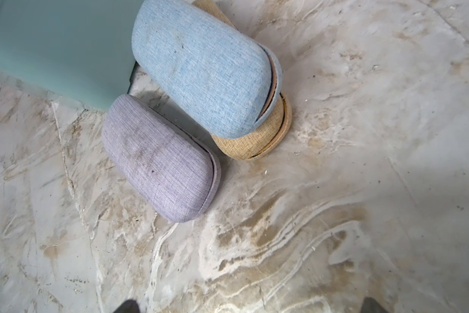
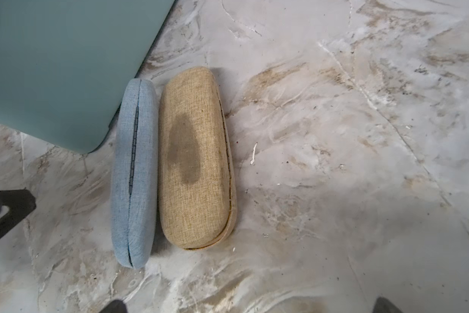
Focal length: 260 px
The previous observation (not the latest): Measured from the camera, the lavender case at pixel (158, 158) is 204 mm away.
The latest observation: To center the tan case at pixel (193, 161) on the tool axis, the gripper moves 46 mm to the left and 0 mm up.
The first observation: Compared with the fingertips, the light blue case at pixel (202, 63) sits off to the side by 31 mm to the left.
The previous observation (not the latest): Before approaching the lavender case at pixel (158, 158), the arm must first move 74 mm to the left and 3 mm up.
